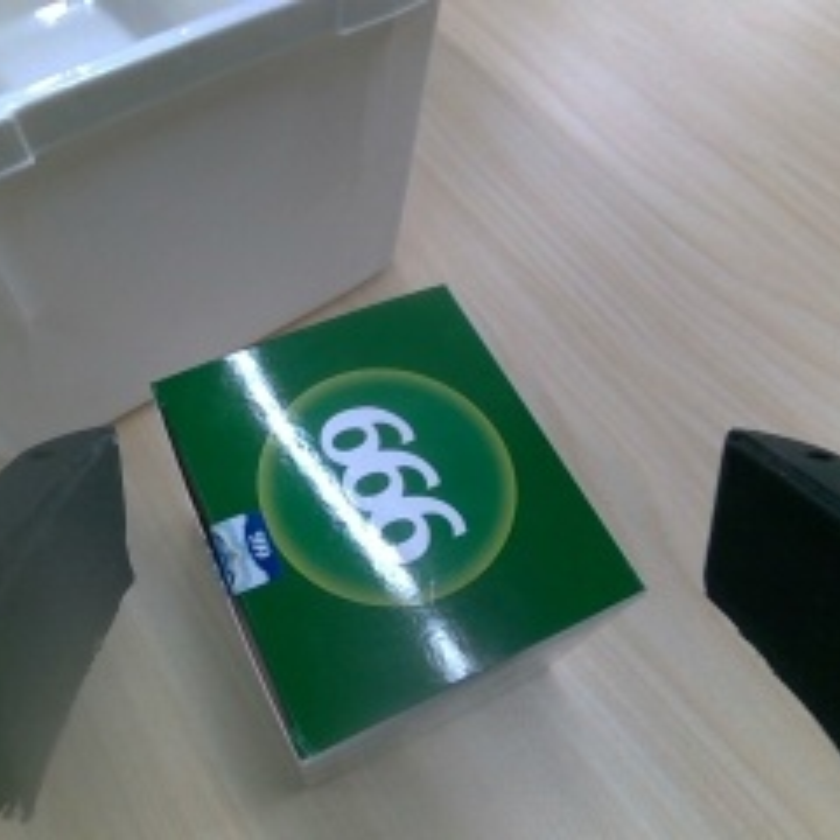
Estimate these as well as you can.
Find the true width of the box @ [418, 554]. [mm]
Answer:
72 millimeters
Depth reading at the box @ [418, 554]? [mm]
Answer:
149 millimeters
